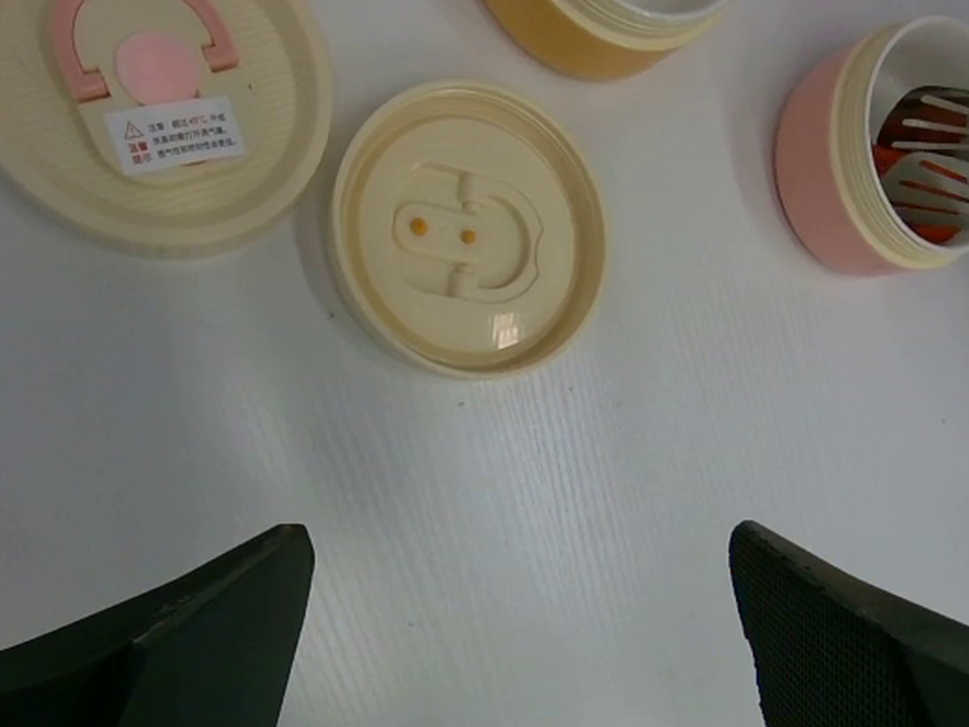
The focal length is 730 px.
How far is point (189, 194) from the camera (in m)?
0.24
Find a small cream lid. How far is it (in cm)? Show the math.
Pixel: (468, 232)
Edges: (467, 82), (467, 375)
Size in the image = 375 - 82 = 293 px
Actual size: about 11.4 cm
Distance = focal length * actual size / size in the image = 730 * 11.4 / 293 = 28.4 cm
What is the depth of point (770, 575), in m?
0.13
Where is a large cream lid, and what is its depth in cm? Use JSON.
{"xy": [45, 69], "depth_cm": 22.6}
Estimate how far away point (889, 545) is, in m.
0.41
